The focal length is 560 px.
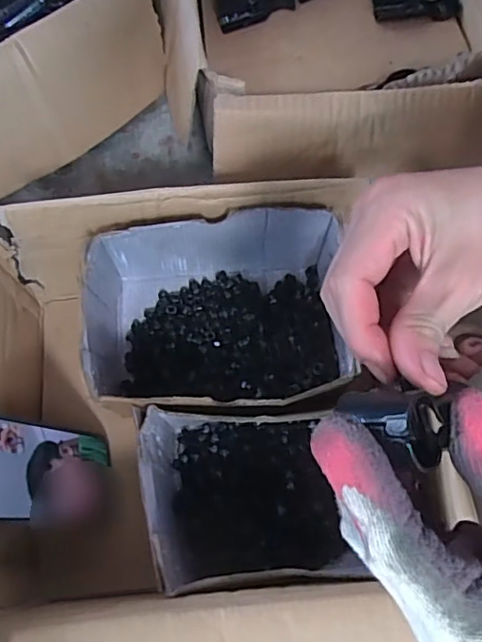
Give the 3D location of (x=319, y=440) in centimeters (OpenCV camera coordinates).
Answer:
(2.9, 4.4, 21.1)

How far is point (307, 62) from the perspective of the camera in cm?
57.3

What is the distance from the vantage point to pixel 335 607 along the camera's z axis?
0.328 meters

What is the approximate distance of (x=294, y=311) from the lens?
512mm

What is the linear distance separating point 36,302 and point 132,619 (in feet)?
0.992

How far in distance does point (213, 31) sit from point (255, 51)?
5.1cm

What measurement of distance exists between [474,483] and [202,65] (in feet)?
1.396

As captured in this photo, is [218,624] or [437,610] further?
[218,624]

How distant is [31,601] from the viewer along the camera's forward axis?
0.407 m

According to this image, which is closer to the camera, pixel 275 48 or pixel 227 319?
pixel 227 319

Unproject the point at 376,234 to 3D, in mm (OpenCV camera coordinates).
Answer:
(57, -37, 241)

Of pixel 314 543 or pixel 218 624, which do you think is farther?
pixel 314 543

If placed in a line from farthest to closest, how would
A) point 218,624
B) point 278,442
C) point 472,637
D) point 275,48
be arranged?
point 275,48 > point 278,442 > point 218,624 > point 472,637

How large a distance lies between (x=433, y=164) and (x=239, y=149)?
18.1cm

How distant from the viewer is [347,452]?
20.4 centimetres

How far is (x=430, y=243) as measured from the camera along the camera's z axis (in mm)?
245

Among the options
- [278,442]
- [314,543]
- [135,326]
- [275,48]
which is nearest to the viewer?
[314,543]

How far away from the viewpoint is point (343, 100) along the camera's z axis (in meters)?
0.484

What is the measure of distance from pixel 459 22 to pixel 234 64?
23.7 centimetres

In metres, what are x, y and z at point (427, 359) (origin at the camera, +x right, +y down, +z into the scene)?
(0.075, 0.015, 0.233)

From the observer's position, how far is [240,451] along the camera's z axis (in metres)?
0.477

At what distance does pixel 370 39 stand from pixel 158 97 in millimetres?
244

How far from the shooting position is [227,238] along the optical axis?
0.481m
